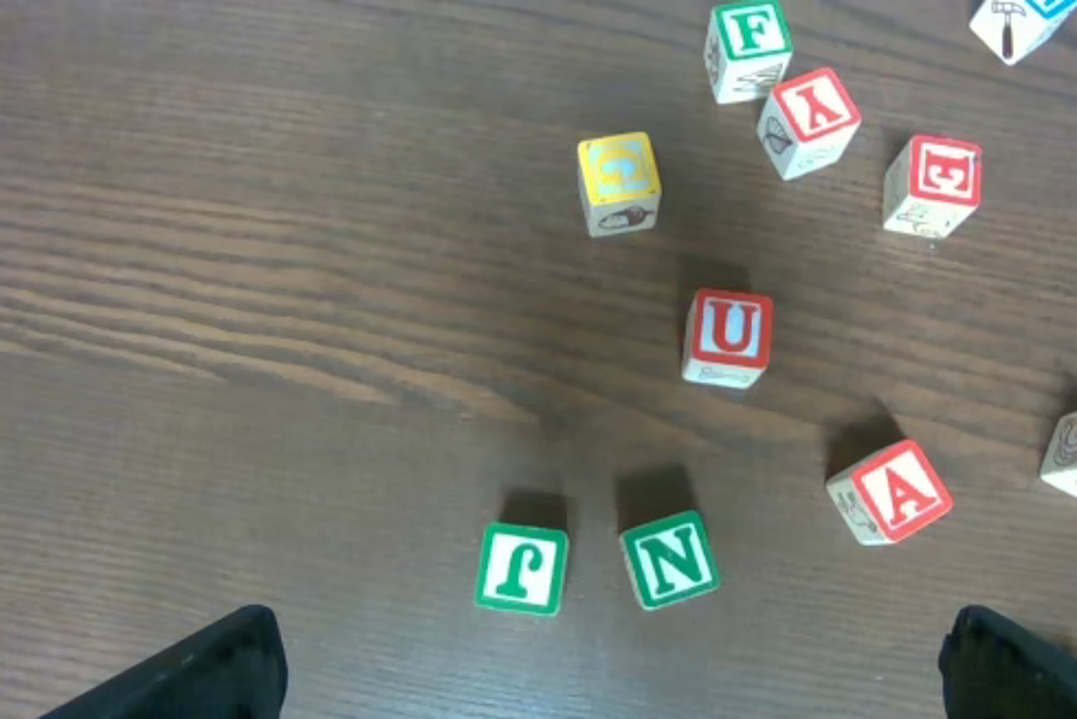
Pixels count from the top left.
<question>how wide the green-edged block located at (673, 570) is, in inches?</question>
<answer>1.2</answer>
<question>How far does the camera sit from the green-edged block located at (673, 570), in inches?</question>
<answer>10.1</answer>
